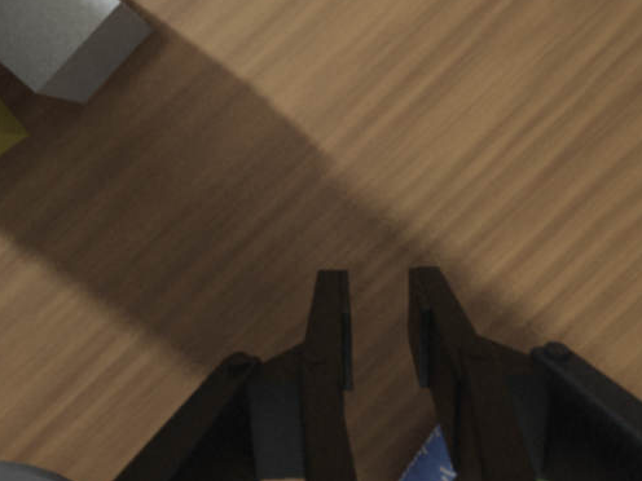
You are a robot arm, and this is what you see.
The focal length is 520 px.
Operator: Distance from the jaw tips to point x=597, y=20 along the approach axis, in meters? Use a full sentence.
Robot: Ignoring sideways offset, point x=597, y=20 is ahead of the fingertips along the gripper's axis by 0.062 meters.
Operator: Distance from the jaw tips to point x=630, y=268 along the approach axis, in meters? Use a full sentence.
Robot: Ignoring sideways offset, point x=630, y=268 is ahead of the fingertips along the gripper's axis by 0.045 meters.
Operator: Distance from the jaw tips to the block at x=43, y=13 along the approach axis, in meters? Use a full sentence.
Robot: Ignoring sideways offset, the block at x=43, y=13 is ahead of the fingertips along the gripper's axis by 0.014 meters.
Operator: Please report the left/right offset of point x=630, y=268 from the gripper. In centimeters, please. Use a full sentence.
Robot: Laterally, point x=630, y=268 lies away from the gripper tips by 9.8 centimeters right.
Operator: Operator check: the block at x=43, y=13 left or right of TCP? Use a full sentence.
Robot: To line up with the block at x=43, y=13, the gripper must shift left.
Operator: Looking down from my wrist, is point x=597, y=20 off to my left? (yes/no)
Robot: no
